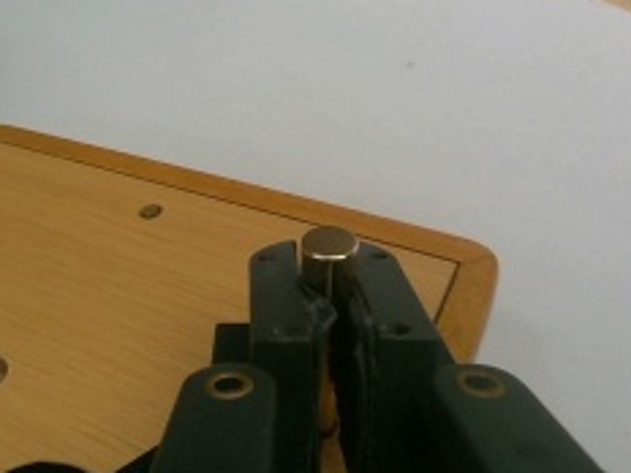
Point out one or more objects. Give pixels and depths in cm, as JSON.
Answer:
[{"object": "small metal pin", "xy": [327, 248], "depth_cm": 9.6}]

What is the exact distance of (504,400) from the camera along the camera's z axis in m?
0.068

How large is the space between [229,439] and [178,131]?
18.8 cm

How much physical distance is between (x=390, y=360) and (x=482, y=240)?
0.144 metres

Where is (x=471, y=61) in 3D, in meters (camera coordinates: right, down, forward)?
(0.072, -0.081, 0.284)

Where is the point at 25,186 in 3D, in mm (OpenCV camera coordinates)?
(-88, -15, 174)

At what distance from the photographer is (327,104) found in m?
0.251

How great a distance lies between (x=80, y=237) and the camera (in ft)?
0.530

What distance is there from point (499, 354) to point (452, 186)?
71 mm

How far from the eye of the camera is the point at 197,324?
139 mm

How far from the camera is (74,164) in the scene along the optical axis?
18.3cm

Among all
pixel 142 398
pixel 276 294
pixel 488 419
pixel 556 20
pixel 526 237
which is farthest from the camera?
pixel 556 20

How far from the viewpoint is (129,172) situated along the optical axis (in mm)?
182

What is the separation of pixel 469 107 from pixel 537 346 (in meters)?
0.116

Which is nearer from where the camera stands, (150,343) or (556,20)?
(150,343)

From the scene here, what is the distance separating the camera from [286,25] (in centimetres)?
28.8

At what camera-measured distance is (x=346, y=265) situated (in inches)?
3.73

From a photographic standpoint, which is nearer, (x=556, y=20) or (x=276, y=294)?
(x=276, y=294)
